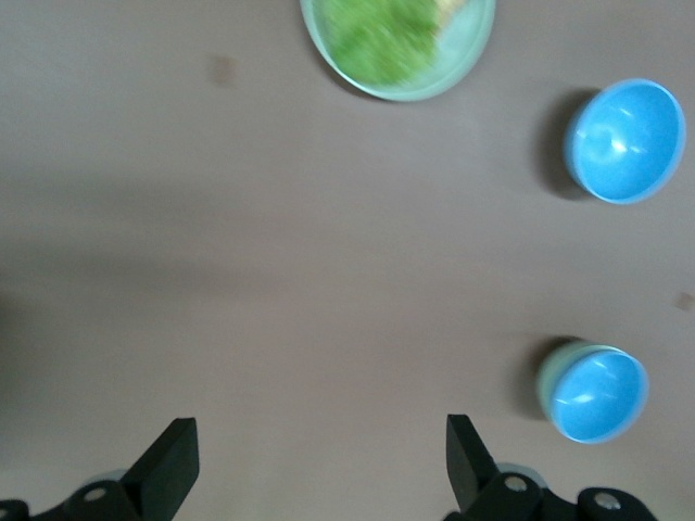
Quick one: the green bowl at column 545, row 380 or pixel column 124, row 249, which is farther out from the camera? the green bowl at column 545, row 380
